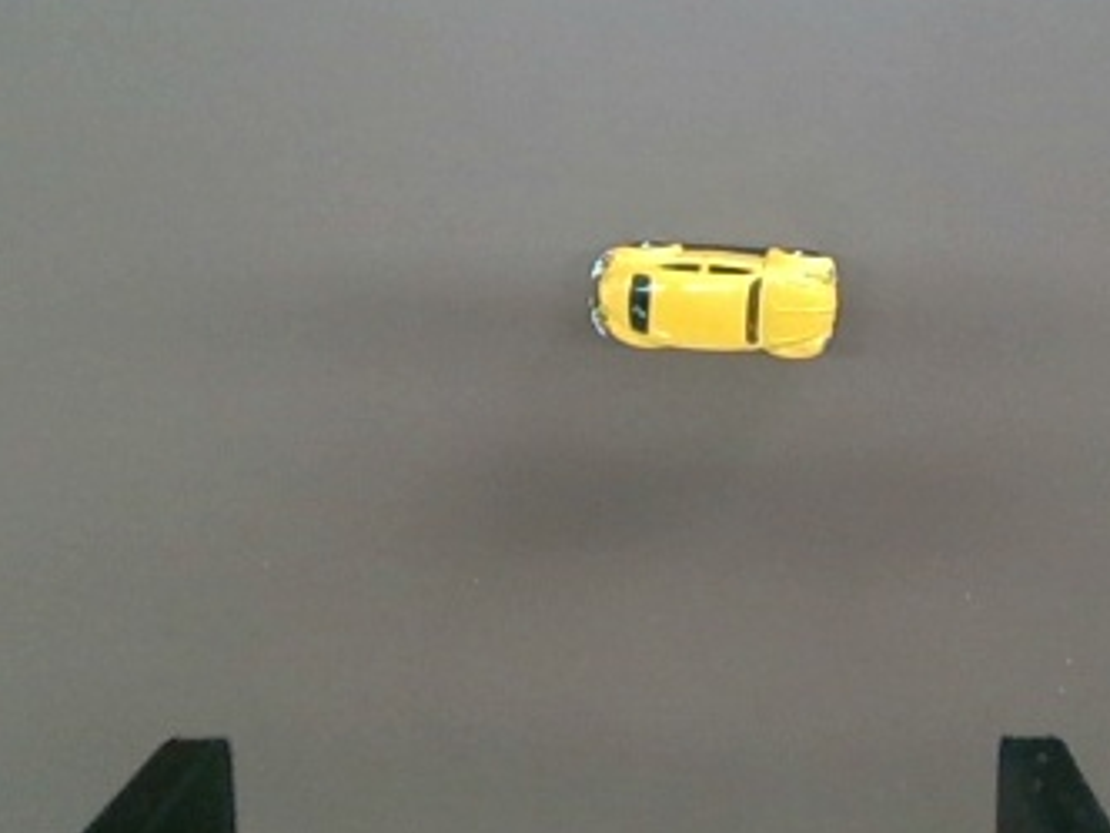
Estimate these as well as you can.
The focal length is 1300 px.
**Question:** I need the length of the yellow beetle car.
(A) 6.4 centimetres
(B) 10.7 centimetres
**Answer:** (B)

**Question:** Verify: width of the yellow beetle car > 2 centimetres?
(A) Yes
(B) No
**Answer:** (A)

